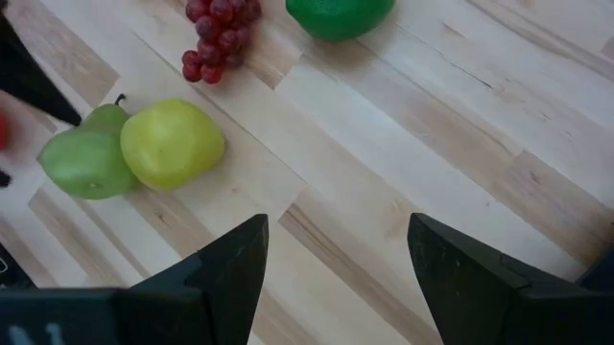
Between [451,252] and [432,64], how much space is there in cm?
22.3

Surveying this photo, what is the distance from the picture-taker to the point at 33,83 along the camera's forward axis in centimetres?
19.7

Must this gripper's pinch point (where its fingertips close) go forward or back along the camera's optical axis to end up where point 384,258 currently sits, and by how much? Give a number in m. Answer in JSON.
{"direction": "forward", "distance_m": 0.150}

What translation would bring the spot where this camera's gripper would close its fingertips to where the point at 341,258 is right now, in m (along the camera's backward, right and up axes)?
(-0.158, 0.015, -0.052)

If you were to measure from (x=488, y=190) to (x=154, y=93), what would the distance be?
0.322 meters

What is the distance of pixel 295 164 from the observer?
0.919 feet

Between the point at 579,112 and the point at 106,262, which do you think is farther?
the point at 106,262

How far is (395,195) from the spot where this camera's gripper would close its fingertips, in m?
0.162

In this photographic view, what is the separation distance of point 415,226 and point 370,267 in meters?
0.172

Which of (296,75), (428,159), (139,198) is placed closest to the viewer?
(428,159)

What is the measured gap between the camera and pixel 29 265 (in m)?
0.340

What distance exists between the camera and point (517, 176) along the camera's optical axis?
0.240 metres

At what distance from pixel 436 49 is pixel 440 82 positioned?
2.9cm

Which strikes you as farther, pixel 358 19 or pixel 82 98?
pixel 82 98

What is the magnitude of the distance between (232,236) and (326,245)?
19.2 cm

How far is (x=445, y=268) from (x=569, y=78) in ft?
0.804

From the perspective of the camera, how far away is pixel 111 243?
319mm

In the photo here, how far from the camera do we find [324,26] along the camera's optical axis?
23.6 cm

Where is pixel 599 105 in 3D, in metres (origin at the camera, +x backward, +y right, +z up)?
(-0.231, 0.214, 0.052)

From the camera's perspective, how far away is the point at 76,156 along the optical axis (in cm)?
25.5

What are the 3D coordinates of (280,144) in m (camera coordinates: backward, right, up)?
(-0.284, -0.028, 0.028)

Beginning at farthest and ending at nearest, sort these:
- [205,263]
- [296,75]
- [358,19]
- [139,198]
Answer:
[139,198] → [296,75] → [358,19] → [205,263]

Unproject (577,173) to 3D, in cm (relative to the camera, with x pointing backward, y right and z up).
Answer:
(-23.2, 19.9, 0.1)

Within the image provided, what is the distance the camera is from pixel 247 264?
3.21 inches

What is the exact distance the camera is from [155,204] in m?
0.310

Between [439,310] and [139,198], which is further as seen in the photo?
[139,198]

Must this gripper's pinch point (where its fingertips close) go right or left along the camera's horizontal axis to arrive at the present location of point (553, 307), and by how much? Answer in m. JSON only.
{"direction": "right", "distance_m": 0.028}
